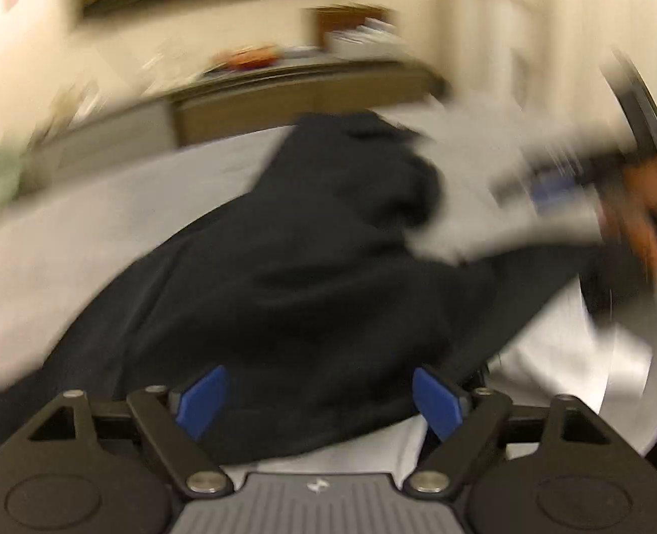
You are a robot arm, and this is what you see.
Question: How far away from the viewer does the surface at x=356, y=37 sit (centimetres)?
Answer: 145 cm

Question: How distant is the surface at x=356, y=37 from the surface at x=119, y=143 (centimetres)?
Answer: 111 cm

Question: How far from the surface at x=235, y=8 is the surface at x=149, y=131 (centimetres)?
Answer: 67 cm

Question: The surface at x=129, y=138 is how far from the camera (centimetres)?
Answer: 122 cm

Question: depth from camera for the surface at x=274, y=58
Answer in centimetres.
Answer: 146 cm

